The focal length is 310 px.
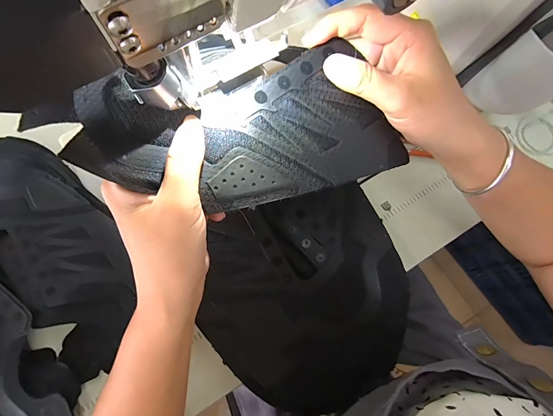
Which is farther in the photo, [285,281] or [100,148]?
[285,281]

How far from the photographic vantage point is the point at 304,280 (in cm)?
29.4

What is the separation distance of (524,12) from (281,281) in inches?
11.84

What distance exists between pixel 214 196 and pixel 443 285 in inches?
45.98

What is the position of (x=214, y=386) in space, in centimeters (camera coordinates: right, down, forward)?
(-6.3, 18.4, 31.9)

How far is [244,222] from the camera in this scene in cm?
28.8

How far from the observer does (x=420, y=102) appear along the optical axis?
19.8 centimetres

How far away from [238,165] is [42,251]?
0.260m

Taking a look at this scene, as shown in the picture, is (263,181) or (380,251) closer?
(263,181)

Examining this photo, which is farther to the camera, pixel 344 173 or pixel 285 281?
pixel 285 281

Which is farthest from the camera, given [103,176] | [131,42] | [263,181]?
[263,181]

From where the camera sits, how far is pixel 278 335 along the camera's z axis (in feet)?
0.950

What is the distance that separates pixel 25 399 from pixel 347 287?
1.042ft

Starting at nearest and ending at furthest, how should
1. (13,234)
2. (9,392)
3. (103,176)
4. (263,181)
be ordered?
(103,176)
(263,181)
(9,392)
(13,234)

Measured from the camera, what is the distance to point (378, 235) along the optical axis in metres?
0.312

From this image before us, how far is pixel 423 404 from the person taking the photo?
0.865 ft

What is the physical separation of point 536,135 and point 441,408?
36.9 centimetres

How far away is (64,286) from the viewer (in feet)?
1.038

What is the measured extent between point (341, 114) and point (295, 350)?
0.214 metres

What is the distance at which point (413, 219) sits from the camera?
0.376m

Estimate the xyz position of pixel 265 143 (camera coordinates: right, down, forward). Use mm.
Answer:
(-7, -41, 200)

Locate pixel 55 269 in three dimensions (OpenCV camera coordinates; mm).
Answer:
(-225, 62, 316)

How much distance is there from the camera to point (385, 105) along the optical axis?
206 mm
